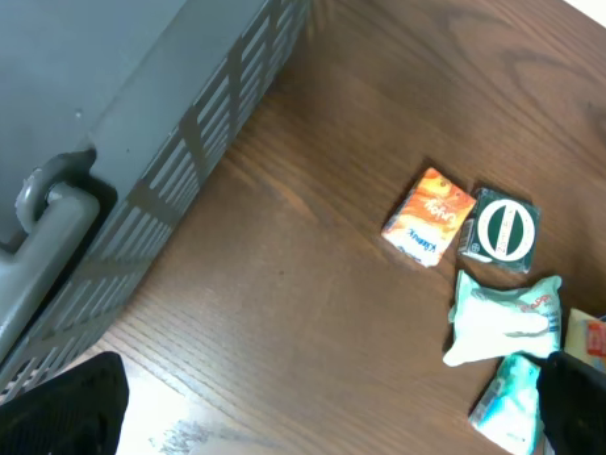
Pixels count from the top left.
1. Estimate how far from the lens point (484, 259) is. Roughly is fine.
around 0.37 m
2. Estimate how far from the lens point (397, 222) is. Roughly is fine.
around 0.37 m
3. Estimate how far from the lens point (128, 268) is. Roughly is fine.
around 0.26 m
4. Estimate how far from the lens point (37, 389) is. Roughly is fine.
around 0.08 m
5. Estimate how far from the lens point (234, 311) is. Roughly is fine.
around 0.37 m
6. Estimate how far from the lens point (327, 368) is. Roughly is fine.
around 0.37 m
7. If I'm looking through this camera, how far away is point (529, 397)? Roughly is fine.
around 0.35 m
